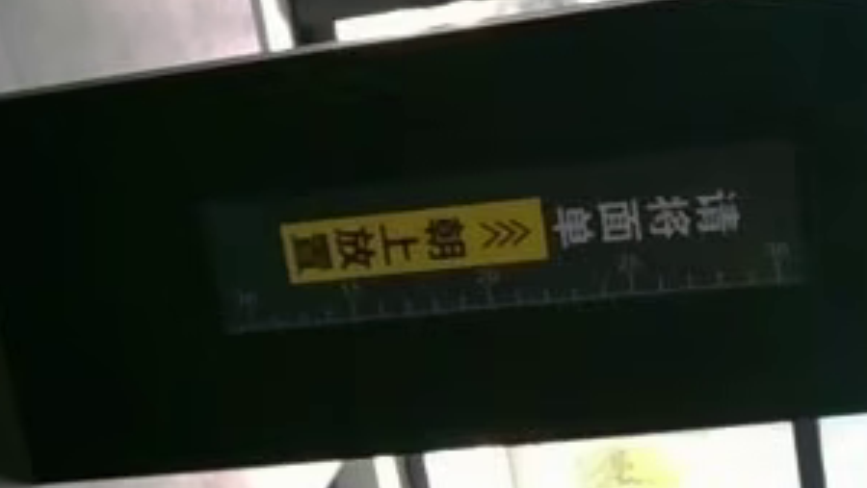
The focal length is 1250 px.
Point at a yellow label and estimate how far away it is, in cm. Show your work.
Pixel: (538, 249)
Opposite edges: (285, 255), (544, 229)
Apparent size = sqrt((544 - 285)^2 + (255 - 229)^2) = 260 px
Physical size ≈ 8.2 cm
Depth = focal length * physical size / apparent size = 1250 * 8.2 / 260 = 39.4 cm
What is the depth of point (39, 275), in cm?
40.3
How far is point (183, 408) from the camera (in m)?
0.404
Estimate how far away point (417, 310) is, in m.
0.388
